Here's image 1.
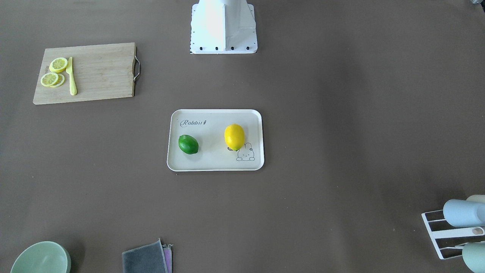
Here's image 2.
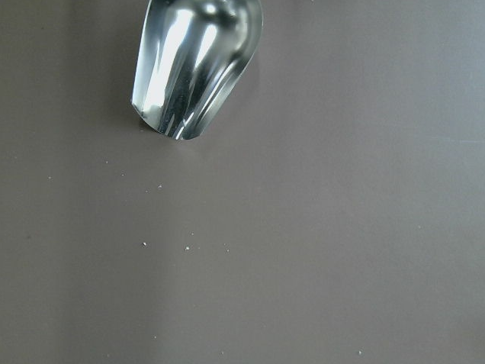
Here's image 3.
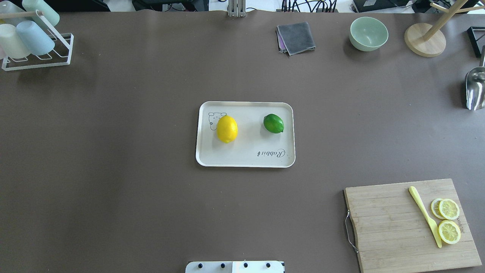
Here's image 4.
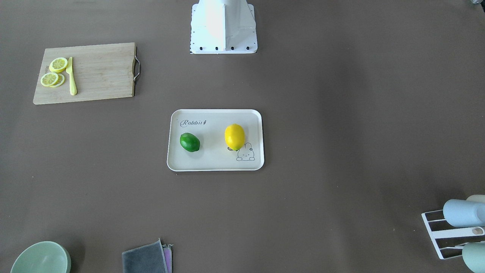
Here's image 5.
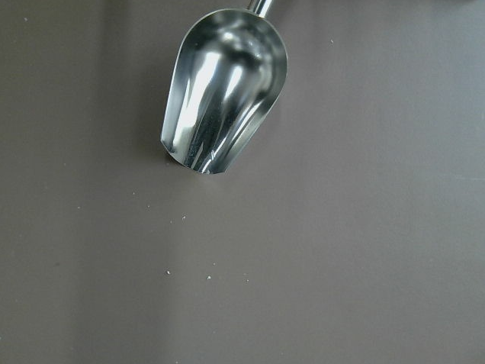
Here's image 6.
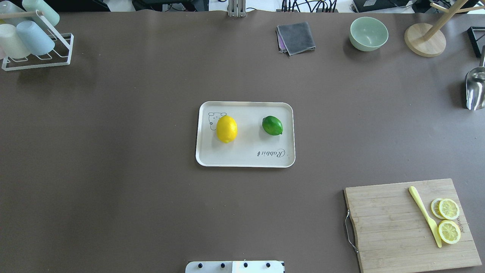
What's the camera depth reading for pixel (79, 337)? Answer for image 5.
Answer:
Approx. 13.3 inches.
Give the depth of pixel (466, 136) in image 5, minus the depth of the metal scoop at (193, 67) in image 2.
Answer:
1.9 inches.
